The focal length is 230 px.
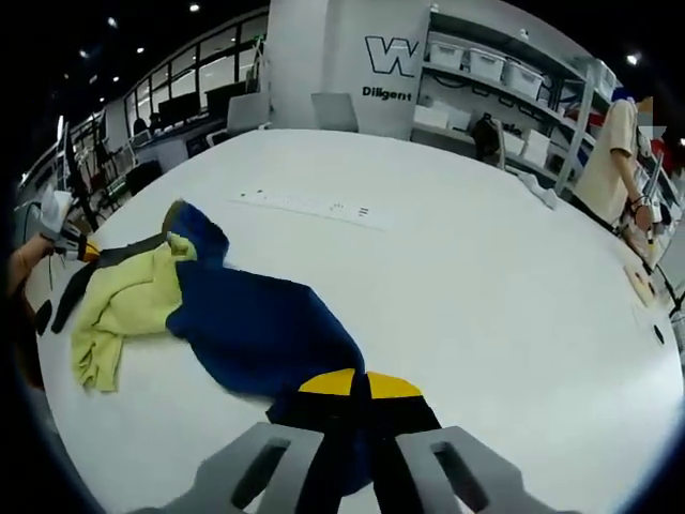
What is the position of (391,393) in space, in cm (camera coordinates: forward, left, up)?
(8.5, -1.5, -5.4)

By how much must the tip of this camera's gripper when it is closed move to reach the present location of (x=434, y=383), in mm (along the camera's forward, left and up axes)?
(37, -55, -42)

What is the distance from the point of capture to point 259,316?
0.152 metres

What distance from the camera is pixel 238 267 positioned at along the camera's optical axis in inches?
9.52

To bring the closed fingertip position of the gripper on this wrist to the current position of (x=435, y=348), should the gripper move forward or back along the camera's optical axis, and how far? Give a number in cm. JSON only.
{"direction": "forward", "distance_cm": 6.2}

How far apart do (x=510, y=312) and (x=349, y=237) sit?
0.742 feet

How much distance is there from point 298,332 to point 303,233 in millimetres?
176

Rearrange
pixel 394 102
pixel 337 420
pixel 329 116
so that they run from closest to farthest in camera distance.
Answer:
1. pixel 337 420
2. pixel 329 116
3. pixel 394 102

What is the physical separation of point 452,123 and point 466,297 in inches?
79.69

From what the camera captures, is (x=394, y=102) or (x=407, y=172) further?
(x=394, y=102)

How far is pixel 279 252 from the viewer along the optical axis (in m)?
0.264

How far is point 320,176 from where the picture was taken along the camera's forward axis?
17.04 inches

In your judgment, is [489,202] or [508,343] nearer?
[508,343]

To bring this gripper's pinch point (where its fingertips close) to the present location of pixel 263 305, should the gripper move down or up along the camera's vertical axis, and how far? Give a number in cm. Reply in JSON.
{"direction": "up", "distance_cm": 2.8}

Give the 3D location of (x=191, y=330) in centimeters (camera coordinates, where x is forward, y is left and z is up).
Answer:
(15.9, 14.9, -5.6)

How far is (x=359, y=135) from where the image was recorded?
733mm

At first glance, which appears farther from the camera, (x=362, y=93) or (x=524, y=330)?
(x=362, y=93)

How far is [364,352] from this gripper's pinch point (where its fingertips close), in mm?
59

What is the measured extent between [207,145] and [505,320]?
2388 mm

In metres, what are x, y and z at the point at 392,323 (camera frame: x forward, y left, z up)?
(0.206, -0.035, -0.052)

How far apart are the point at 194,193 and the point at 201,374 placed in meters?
0.408

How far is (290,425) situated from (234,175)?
0.532m

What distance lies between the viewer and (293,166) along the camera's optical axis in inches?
18.43

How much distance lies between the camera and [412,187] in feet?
1.385

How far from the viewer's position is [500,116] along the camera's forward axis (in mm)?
1582

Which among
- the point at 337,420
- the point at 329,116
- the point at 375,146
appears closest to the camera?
the point at 337,420

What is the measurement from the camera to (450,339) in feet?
0.642
